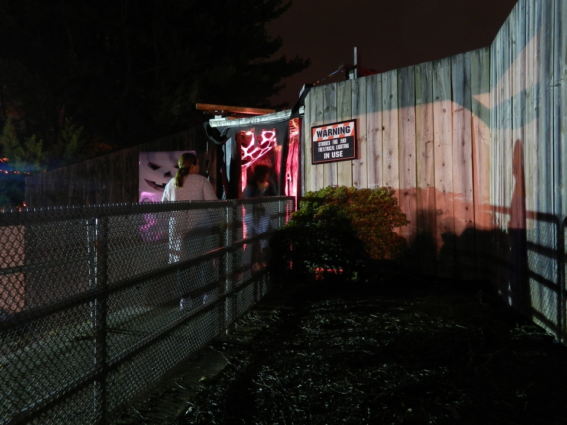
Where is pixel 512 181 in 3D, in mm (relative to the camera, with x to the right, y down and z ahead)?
(2395, -320, 5237)

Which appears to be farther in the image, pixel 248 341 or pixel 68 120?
pixel 68 120

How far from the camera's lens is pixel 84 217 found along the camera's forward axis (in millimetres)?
2442

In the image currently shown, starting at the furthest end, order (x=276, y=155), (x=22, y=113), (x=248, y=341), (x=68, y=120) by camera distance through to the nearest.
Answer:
(x=22, y=113), (x=68, y=120), (x=276, y=155), (x=248, y=341)

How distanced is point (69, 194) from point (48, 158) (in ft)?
10.3

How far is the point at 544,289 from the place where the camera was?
14.2 ft

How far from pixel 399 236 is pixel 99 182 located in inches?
424

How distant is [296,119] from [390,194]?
9.06 feet

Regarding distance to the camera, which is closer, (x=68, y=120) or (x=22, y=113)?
(x=68, y=120)

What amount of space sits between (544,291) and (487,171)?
242 cm

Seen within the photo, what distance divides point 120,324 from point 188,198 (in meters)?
2.91

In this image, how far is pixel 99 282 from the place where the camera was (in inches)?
101

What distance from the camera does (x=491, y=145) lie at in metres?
6.33

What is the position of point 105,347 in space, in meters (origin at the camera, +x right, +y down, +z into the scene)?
(-0.99, 0.75, 2.60)

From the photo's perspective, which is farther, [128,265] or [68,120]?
[68,120]

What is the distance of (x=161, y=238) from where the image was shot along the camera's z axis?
11.2 ft

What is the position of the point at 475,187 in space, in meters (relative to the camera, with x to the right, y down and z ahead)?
(2.49, -0.33, 6.50)

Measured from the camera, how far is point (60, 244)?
2.28 m

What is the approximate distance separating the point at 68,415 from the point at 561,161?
388 cm

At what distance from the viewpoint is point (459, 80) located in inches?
263

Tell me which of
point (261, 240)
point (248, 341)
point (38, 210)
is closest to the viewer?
point (38, 210)

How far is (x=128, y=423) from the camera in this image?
272 centimetres

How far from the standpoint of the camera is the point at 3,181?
698 inches
